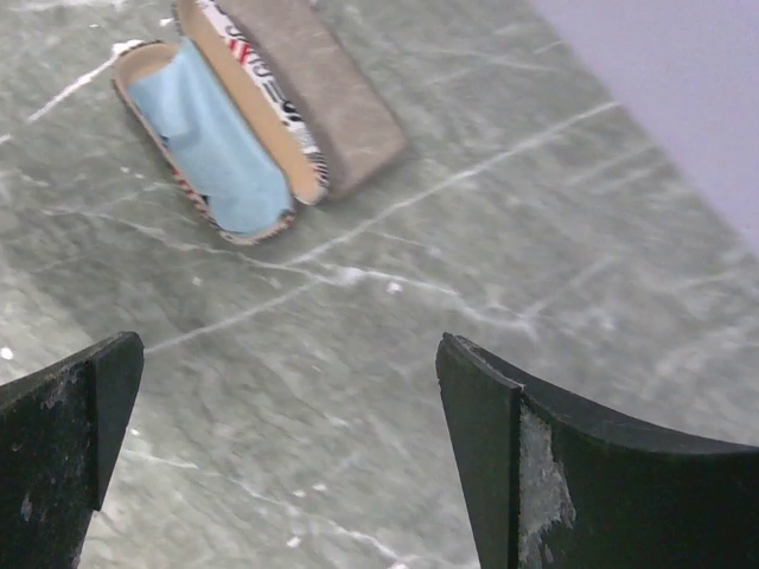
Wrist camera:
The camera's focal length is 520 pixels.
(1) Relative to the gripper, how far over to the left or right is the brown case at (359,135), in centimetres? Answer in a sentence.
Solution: In the left-right direction, the brown case at (359,135) is displaced from the claw by 4.0 cm right.
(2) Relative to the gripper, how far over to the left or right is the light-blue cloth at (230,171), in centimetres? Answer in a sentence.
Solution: In the left-right direction, the light-blue cloth at (230,171) is displaced from the claw by 4.8 cm left.
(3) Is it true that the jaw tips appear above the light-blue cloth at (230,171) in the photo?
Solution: No.
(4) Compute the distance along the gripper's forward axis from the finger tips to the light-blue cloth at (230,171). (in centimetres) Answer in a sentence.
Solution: Along where the gripper points, the separation between its tips and the light-blue cloth at (230,171) is 20.4 cm.
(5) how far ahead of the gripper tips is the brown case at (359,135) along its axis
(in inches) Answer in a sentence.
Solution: Along the gripper's pointing direction, the brown case at (359,135) lies ahead of the fingertips by 8.8 in.
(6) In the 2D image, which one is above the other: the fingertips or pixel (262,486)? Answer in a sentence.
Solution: The fingertips appear above pixel (262,486) in the 2D image.
